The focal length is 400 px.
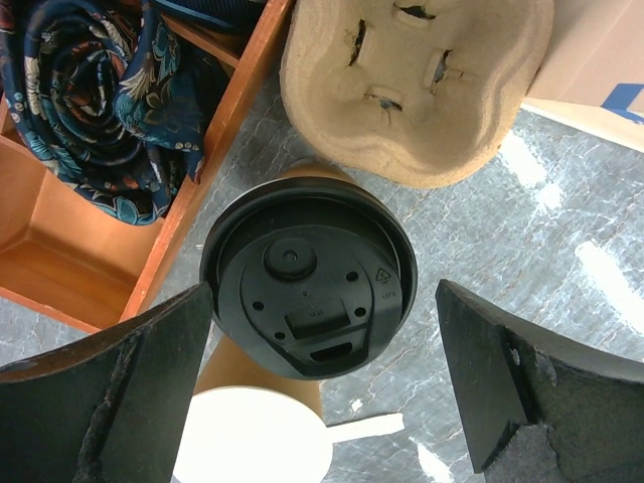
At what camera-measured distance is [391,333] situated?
15.7 cm

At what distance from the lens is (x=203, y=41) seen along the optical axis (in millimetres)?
164

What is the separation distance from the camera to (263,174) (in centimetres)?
23.8

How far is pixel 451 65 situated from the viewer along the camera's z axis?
7.67 inches

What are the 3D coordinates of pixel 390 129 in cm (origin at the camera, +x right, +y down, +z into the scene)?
(3.0, -5.5, 19.0)

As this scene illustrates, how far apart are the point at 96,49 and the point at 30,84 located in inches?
1.67

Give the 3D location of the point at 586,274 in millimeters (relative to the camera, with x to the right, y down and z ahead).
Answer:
(175, 21, 265)

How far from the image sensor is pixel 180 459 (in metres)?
0.204

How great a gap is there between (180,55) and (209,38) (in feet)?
0.057

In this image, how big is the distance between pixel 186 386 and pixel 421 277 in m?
0.180

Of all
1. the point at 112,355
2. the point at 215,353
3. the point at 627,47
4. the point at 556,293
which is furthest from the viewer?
the point at 556,293

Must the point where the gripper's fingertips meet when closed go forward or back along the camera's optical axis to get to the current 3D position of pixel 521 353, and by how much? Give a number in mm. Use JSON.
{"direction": "back", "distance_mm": 64}

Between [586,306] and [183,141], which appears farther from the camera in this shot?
[586,306]

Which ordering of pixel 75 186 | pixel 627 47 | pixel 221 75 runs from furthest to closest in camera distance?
pixel 221 75
pixel 75 186
pixel 627 47

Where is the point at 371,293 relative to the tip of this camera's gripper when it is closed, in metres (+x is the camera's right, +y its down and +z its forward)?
(0.018, 0.000, 0.000)

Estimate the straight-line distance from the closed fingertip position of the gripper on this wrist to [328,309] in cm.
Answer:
0.9

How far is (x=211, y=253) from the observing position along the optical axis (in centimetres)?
14.8

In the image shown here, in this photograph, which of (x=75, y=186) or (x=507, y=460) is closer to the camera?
(x=507, y=460)

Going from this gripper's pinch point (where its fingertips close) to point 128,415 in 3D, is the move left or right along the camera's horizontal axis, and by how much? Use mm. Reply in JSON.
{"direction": "left", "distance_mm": 43}

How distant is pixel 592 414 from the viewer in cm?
6.3

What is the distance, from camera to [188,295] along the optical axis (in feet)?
0.419

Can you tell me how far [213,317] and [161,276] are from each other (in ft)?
0.337

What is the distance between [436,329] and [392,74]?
17.5 cm

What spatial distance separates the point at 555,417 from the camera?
0.238ft

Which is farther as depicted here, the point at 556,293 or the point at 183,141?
the point at 556,293

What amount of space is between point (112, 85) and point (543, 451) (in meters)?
0.207

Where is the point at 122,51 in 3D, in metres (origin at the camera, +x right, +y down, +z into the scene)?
(-0.076, -0.071, 0.144)
